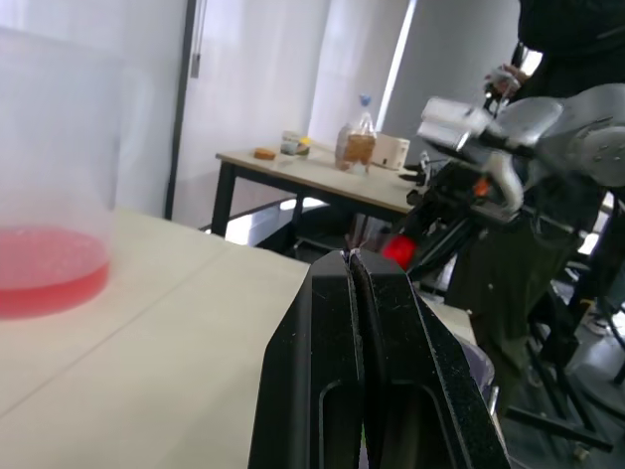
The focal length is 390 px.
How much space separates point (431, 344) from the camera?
0.208 ft

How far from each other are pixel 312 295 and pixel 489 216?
0.227 meters

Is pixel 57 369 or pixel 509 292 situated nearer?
pixel 57 369

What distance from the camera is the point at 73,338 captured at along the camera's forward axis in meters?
0.372

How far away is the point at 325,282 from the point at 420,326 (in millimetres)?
19

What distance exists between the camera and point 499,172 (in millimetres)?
260

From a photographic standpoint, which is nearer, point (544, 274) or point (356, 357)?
point (356, 357)

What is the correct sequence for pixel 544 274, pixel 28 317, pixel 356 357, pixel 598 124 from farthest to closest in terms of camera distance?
pixel 544 274 > pixel 28 317 > pixel 598 124 > pixel 356 357

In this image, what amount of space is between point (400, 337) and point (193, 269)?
520 millimetres

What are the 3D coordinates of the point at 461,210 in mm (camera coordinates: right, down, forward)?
(102, -17, 268)

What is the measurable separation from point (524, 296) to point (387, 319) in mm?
1007

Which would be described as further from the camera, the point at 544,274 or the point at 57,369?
the point at 544,274

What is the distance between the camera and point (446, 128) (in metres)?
0.222

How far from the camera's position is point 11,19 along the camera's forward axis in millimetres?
711

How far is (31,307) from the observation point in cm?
38.1

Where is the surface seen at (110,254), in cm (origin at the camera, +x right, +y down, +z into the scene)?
(-27.9, 2.8, 53.6)

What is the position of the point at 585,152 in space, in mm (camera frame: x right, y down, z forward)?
(196, -59, 276)

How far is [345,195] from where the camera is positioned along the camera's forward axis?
47.20 inches

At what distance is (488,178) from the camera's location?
263mm

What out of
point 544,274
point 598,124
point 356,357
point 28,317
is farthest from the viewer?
point 544,274

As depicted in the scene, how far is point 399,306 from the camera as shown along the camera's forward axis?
68 mm

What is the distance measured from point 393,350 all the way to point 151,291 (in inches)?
18.41

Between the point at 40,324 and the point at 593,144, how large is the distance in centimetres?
50.4
